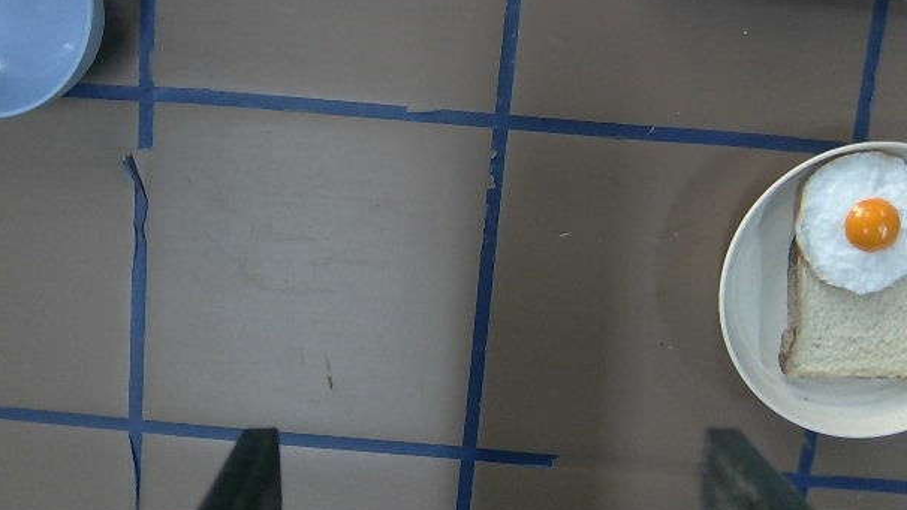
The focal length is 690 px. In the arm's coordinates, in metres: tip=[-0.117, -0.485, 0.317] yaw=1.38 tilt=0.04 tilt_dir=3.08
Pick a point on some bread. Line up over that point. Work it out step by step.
Bread: at (841, 332)
Where the gripper would land: (456, 245)
Offset right in the image ≈ 0.254 m
Offset up in the image ≈ -0.060 m
Image right, in the arm's axes = (cos(yaw), sin(yaw)) = (cos(1.38), sin(1.38)) = (0.190, 0.982)
Image up, in the arm's axes = (-sin(yaw), cos(yaw)) = (-0.982, 0.190)
Move = offset right · image right + offset up · image up = 0.254 · (0.190, 0.982) + (-0.060) · (-0.982, 0.190) = (0.107, 0.238) m
Goal = tip + move = (-0.117, -0.485) + (0.107, 0.238) = (-0.010, -0.247) m
Distance to move = √(0.107² + 0.238²) = 0.261 m
Already lined up (within 0.02 m)? 0.261 ≥ 0.02, so no
